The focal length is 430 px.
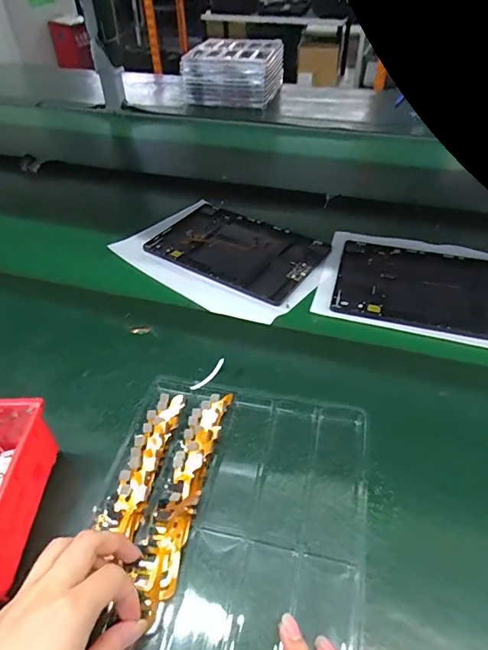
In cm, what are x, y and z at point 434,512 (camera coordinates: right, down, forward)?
(16.0, 15.8, 36.5)

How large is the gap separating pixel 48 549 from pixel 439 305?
492mm

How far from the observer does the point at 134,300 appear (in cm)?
54.9

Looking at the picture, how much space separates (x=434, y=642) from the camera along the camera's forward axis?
0.303 metres

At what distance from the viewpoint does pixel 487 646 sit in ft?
0.999

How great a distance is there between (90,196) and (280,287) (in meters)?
0.557

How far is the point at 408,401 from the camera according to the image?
434 mm

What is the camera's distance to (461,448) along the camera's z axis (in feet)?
1.329

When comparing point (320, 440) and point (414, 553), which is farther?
point (320, 440)

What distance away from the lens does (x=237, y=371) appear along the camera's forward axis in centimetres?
46.8

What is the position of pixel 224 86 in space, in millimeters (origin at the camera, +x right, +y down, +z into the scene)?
(-55, -671, 1222)

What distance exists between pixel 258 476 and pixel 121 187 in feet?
2.372

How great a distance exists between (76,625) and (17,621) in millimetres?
33

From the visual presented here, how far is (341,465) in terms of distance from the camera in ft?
1.286

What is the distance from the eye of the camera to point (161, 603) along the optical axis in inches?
12.36

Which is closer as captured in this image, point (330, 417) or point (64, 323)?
point (330, 417)

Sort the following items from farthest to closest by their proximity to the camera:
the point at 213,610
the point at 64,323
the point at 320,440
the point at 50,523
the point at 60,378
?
the point at 64,323
the point at 60,378
the point at 320,440
the point at 50,523
the point at 213,610

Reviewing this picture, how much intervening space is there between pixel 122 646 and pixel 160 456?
0.470ft

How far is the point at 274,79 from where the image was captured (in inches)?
48.80

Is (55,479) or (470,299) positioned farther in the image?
(470,299)

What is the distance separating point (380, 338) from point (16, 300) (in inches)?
17.90

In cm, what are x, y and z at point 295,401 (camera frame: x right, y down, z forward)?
(5.2, 7.8, 43.8)

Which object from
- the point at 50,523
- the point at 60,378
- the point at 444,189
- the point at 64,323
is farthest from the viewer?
the point at 444,189
